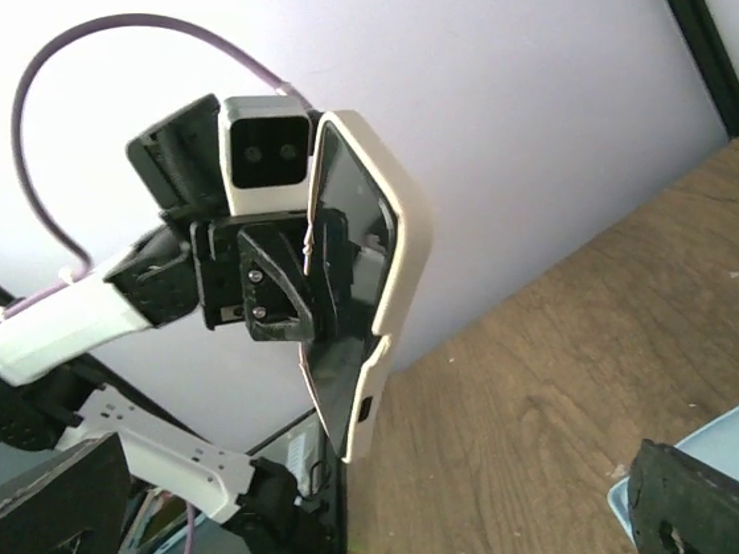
farther of the point at [561, 348] and the cased phone near [402, 262] ... The point at [561, 348]
the point at [680, 224] distance from lens ... 641 millimetres
the point at [356, 158] distance from lens ... 167 millimetres
